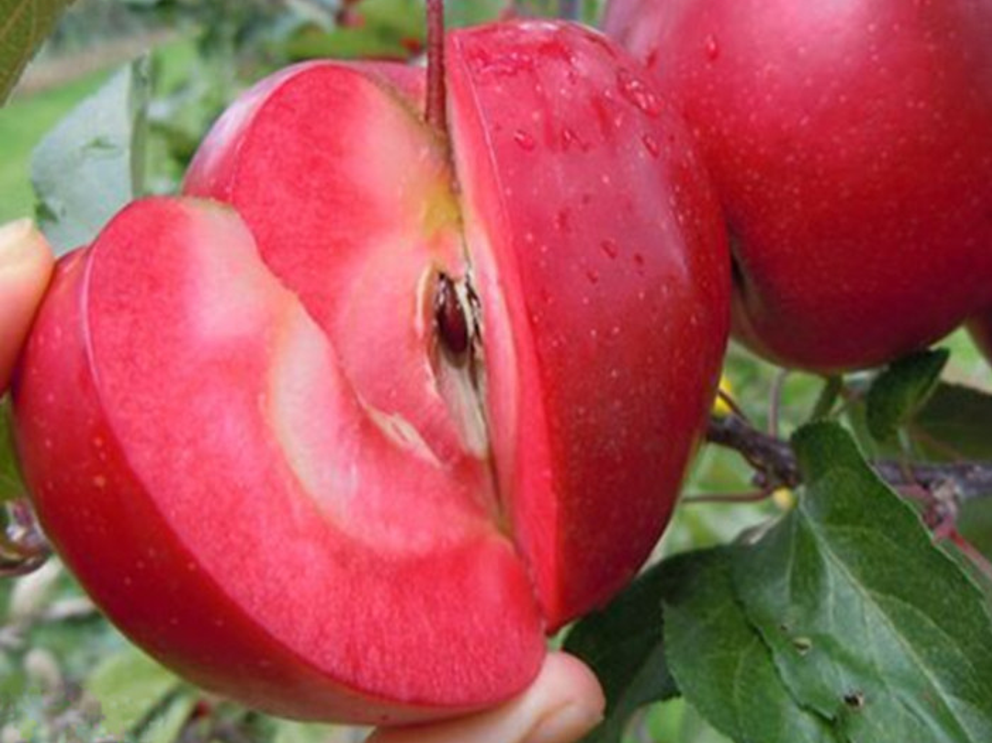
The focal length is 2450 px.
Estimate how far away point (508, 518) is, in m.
0.31
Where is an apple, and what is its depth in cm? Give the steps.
Location: (388, 378)
Opposite edges: (111, 616), (682, 129)
Size in the image = sqrt((682 - 111)^2 + (616 - 129)^2) = 750 px
Real size ≈ 9.3 cm
Distance from the camera = focal length * real size / size in the image = 2450 * 9.3 / 750 = 30.4 cm
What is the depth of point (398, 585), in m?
0.30
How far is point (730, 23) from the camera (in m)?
0.34
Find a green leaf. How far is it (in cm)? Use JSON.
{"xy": [876, 621], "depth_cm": 32.7}
